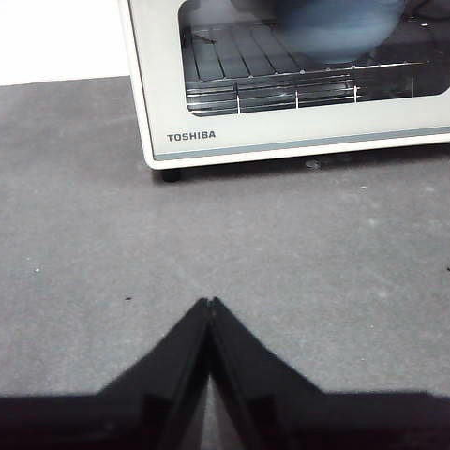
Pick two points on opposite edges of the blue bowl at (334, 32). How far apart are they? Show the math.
Actual size ≈ 8.5 cm
Edges: (282, 31), (391, 31)
Size in the image = 391 - 282 = 109 px
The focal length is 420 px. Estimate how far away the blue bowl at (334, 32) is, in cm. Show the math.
Depth = focal length · actual size / size in the image = 420 · 8.5 / 109 = 32.8 cm
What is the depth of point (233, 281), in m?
0.29
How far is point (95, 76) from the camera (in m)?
0.70
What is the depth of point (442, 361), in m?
0.23
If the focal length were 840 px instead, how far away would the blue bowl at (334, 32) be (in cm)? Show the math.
Depth = focal length · actual size / size in the image = 840 · 8.5 / 109 = 65.5 cm
